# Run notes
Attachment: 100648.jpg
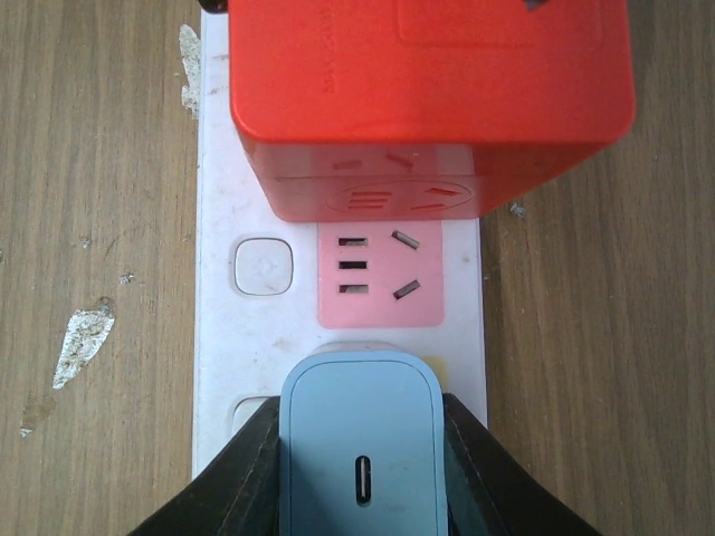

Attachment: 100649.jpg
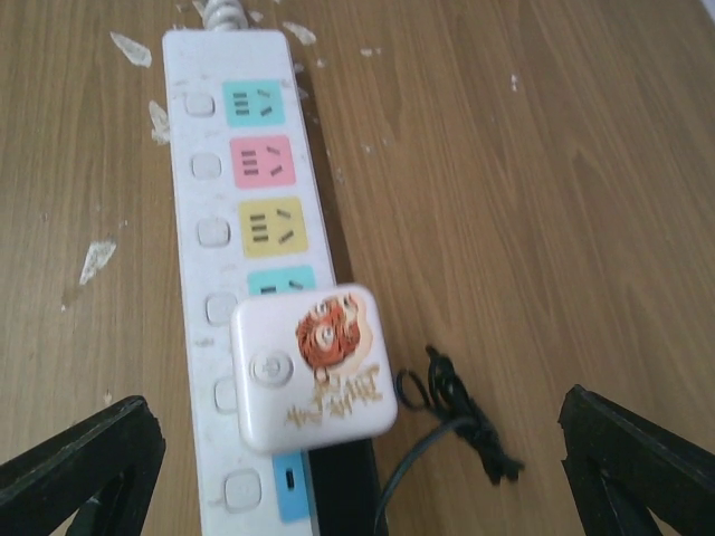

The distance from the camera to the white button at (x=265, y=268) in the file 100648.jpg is 115mm.
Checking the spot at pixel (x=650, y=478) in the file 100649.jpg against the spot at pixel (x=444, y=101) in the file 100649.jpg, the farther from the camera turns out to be the spot at pixel (x=444, y=101) in the file 100649.jpg.
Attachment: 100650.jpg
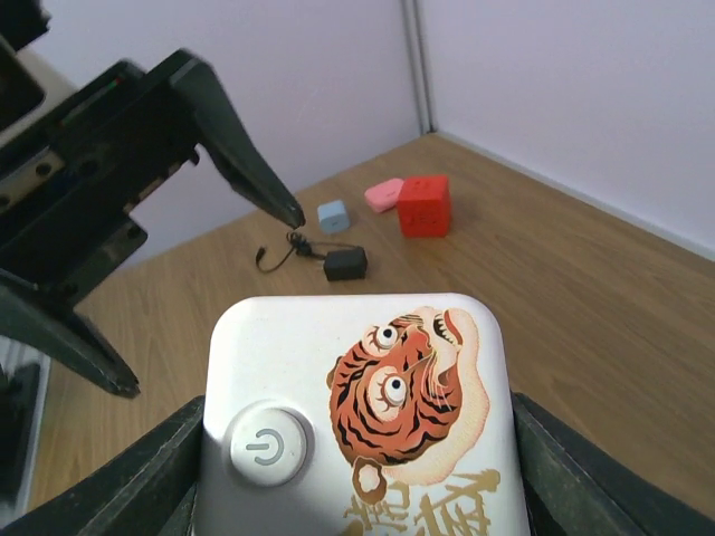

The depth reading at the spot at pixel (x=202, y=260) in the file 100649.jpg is 223mm.
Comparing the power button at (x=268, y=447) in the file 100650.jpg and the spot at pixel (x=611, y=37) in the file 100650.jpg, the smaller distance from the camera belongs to the power button at (x=268, y=447) in the file 100650.jpg.
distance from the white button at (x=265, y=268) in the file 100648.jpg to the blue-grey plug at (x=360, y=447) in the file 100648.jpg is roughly 58mm
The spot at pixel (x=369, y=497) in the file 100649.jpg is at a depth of 160mm.
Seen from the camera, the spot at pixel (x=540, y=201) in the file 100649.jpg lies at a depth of 317mm.
